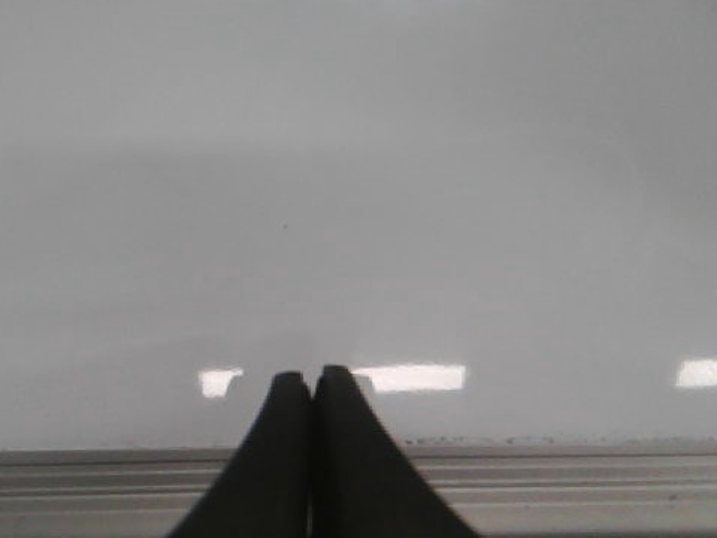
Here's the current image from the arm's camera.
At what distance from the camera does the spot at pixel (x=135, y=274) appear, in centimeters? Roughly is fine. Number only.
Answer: 21
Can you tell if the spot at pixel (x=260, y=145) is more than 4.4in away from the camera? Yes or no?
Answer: yes
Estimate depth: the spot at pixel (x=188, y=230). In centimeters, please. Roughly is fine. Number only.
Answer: 22
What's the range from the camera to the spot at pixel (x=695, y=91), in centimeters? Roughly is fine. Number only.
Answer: 24
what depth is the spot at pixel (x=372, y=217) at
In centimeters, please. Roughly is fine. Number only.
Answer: 22
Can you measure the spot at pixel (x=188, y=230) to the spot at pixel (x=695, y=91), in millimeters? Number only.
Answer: 162
